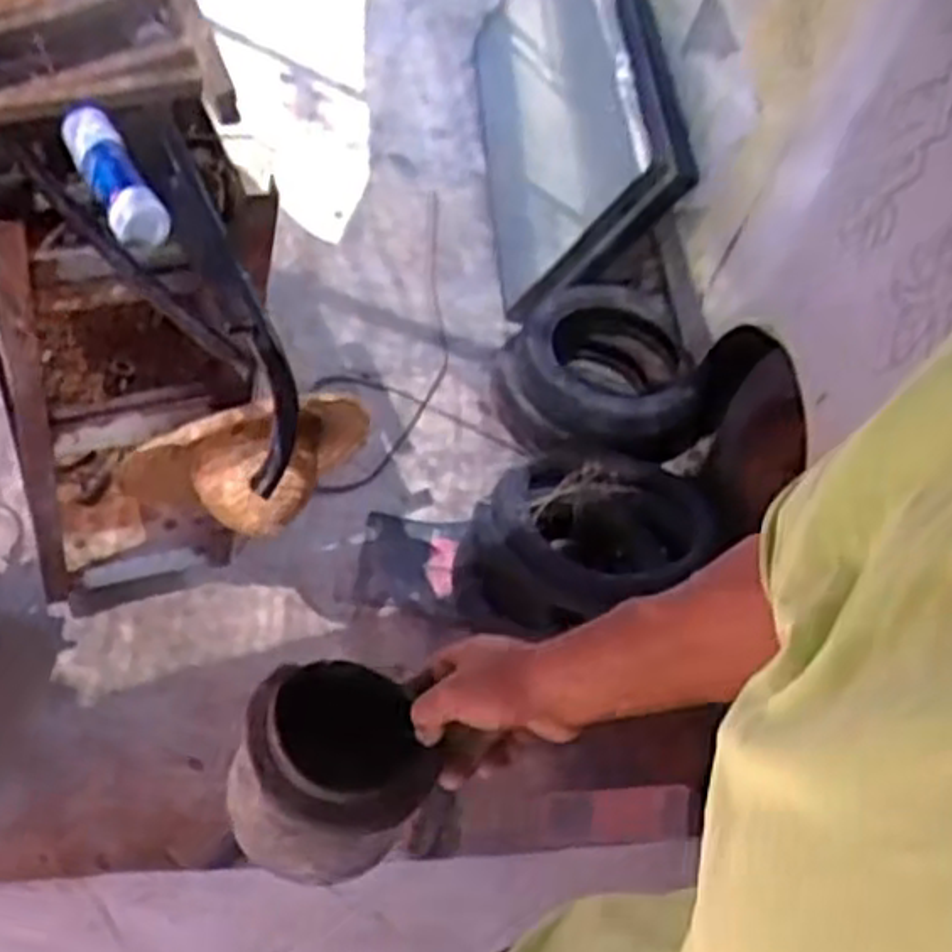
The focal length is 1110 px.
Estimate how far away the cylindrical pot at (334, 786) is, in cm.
81.0
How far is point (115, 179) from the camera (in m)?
1.238
